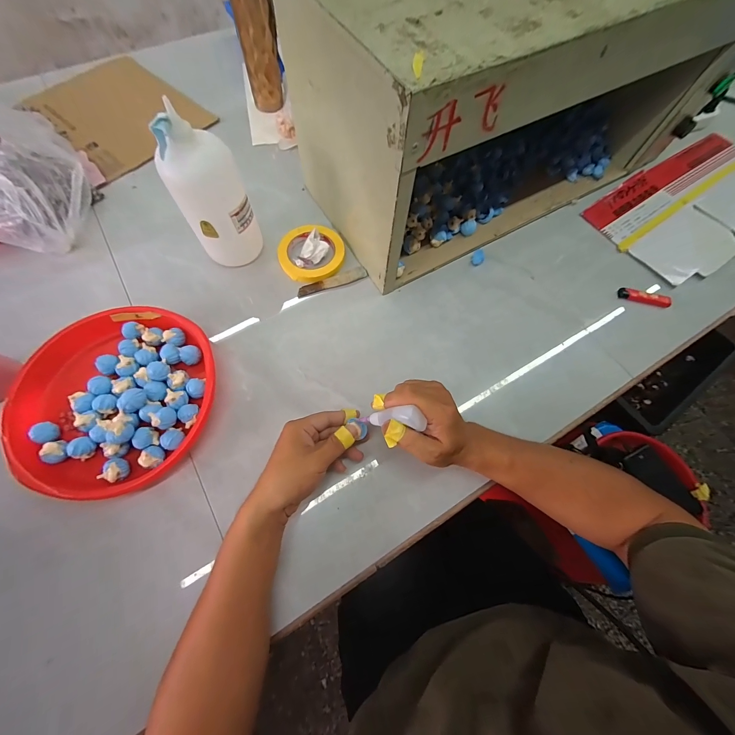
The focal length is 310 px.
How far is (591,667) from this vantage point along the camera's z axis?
0.270 meters

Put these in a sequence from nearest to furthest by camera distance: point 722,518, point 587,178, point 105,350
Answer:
point 105,350
point 587,178
point 722,518

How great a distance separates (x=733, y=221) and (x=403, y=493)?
30.62 inches

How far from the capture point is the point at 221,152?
0.403 metres

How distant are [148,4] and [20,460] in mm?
1984

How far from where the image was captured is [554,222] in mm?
576

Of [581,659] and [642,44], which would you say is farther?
[642,44]

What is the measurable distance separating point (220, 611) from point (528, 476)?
0.352 m

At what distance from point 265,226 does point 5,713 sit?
0.660m

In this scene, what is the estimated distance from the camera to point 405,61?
268 millimetres

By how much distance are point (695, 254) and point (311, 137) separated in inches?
25.99

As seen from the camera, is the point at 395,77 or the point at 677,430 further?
the point at 677,430

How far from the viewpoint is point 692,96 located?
505mm

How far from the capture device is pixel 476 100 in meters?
0.293

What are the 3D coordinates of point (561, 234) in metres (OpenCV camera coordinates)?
(0.351, -0.240, 0.566)

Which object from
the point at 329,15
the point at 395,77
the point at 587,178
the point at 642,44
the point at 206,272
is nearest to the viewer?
the point at 395,77

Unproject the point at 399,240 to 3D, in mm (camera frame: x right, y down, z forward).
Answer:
(42, -166, 410)

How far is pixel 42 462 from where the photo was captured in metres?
0.380

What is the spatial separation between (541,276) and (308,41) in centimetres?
45.6

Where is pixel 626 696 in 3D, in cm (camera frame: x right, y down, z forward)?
(19.2, 24.4, 23.2)

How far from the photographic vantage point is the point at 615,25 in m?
0.303

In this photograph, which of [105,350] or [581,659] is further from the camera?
[105,350]

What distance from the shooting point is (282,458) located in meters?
0.338
